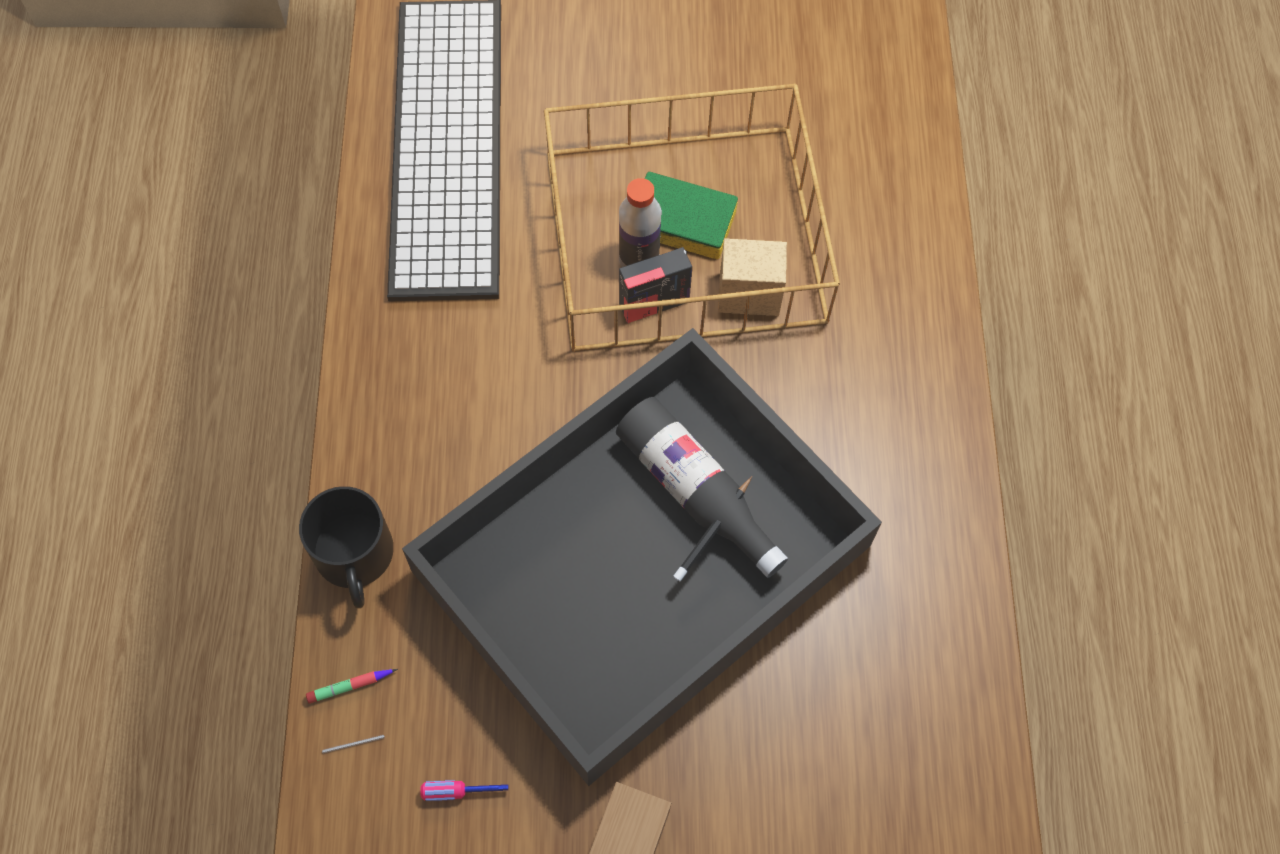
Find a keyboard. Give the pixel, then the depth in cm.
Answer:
[446,153], 176.7 cm

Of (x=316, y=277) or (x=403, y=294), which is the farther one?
(x=316, y=277)

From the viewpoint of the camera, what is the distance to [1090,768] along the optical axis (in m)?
2.276

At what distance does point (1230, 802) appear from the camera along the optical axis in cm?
225.7

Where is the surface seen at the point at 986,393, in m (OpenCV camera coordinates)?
(0.397, -0.038, 1.659)

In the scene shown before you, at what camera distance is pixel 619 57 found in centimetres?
184.7

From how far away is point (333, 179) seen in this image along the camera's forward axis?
8.877 ft

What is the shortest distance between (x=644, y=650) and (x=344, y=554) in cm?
34.1

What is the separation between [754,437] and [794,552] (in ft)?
0.464

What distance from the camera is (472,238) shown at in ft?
5.625

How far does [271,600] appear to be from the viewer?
2.371m

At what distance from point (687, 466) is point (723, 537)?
0.306 ft

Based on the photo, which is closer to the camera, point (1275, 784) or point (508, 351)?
point (508, 351)

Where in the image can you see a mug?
(346, 537)

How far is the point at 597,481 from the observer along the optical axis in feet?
5.266

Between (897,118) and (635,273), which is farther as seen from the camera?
(897,118)

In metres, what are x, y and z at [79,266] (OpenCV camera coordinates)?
(-1.015, -0.291, 2.623)

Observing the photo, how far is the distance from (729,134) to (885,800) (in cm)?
82.0

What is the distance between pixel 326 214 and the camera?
2.674 meters
